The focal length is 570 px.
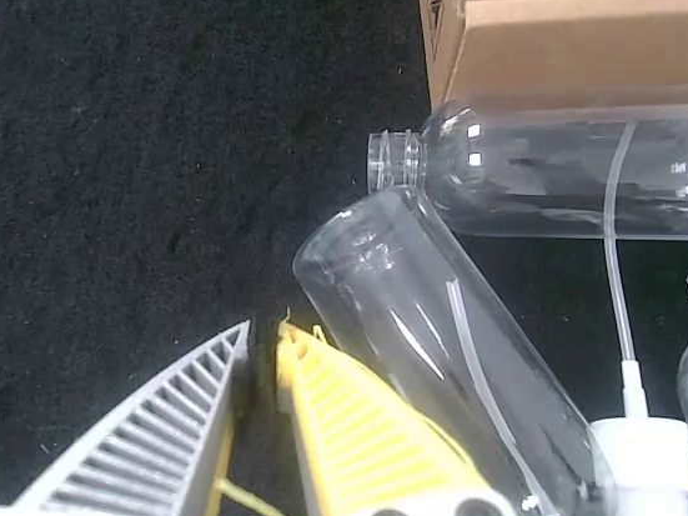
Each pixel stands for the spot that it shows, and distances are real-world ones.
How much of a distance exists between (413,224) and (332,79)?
0.273 ft

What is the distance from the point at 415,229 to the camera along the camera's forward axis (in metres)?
0.147

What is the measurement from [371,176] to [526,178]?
0.043 m

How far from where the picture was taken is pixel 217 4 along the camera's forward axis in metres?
0.220

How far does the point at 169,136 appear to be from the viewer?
0.656 feet

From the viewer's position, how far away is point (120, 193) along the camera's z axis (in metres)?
0.193

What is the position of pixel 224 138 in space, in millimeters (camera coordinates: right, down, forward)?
(-42, -42, 199)

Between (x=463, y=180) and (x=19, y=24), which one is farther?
(x=19, y=24)

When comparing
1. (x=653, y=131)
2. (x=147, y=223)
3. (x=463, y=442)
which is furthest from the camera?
(x=147, y=223)

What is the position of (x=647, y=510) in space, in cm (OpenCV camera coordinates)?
(7.0, 5.9, 13.6)

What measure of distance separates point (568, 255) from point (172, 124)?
0.461 ft

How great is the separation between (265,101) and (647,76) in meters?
0.120

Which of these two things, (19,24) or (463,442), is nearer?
(463,442)

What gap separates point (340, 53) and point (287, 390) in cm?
13.6

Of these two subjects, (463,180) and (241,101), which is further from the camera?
(241,101)

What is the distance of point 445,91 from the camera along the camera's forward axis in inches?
6.82

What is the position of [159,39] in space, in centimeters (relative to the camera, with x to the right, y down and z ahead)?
(-7.1, -8.4, 21.5)

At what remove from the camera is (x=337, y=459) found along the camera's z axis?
0.312 ft

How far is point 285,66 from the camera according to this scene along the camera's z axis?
0.208 metres

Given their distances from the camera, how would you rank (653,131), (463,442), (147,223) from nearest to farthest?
(463,442) → (653,131) → (147,223)

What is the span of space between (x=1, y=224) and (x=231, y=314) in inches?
3.49

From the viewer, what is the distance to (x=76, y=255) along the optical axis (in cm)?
18.6

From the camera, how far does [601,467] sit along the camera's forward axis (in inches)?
5.19
